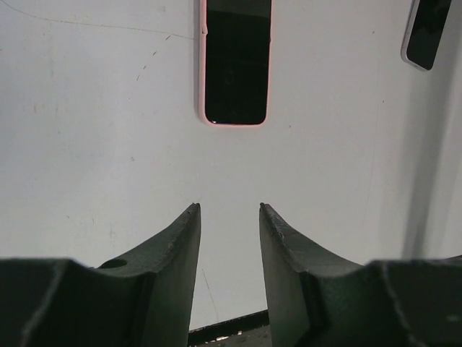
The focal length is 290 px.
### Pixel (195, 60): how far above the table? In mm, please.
0

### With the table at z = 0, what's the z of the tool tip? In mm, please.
141

